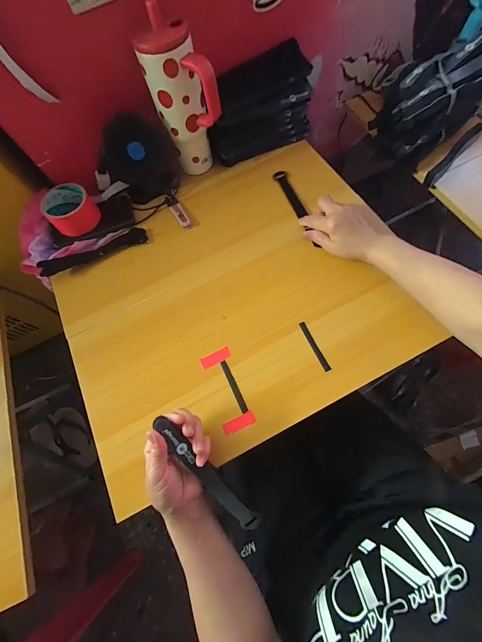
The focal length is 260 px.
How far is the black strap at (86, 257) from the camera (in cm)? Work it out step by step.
Opposite edges: (40, 271), (146, 232)
Physical size ≈ 21.8 cm
Apparent size = √((146 - 40)² + (271 - 232)²) = 113 px
Depth = focal length × physical size / apparent size = 260 × 21.8 / 113 = 50.2 cm
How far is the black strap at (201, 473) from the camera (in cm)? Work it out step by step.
Opposite edges: (155, 418), (253, 529)
Physical size ≈ 19.0 cm
Apparent size = √((253 - 155)² + (529 - 418)²) = 148 px
Depth = focal length × physical size / apparent size = 260 × 19.0 / 148 = 33.4 cm
